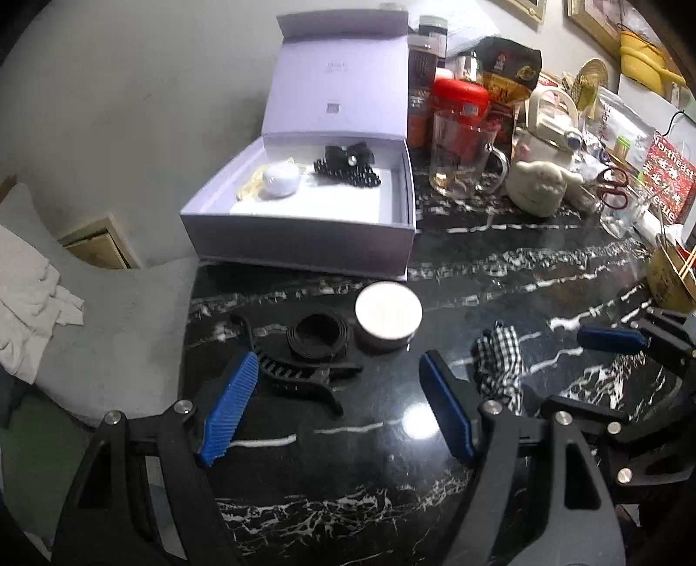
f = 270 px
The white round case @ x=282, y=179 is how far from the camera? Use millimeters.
Looks like 315 mm.

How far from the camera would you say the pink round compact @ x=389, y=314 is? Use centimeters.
About 19.3 cm from the camera.

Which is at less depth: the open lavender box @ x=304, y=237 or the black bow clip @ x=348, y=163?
The open lavender box.

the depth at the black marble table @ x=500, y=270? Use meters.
I'd say 0.251 m.

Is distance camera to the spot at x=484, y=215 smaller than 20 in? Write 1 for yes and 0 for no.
1

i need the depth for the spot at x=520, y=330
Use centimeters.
I'd say 20.1 cm.

